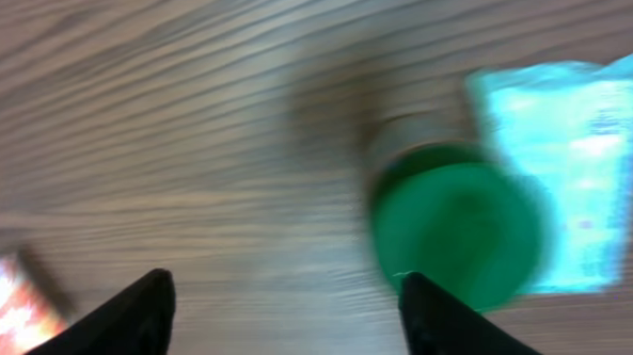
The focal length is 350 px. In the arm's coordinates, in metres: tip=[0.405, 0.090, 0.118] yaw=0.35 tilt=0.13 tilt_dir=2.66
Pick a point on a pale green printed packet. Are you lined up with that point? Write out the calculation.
Pale green printed packet: pixel (553, 108)
Spot straight below the gripper: (310, 153)
Error right in the image ≈ 0.125 m
Error up in the image ≈ 0.033 m
Image right, in the arm's axes = (cos(yaw), sin(yaw)) = (cos(0.35), sin(0.35)) = (0.939, 0.343)
Image up, in the arm's axes = (-sin(yaw), cos(yaw)) = (-0.343, 0.939)
Move = error right * image right + error up * image up = 0.125 * (0.939, 0.343) + 0.033 * (-0.343, 0.939) = (0.106, 0.074) m
Goal = tip + move = (0.405, 0.090) + (0.106, 0.074) = (0.511, 0.164) m
Length of the move = sqrt(0.106^2 + 0.074^2) = 0.129 m
Lined up (within 0.02 m)? 0.129 >= 0.02, so no
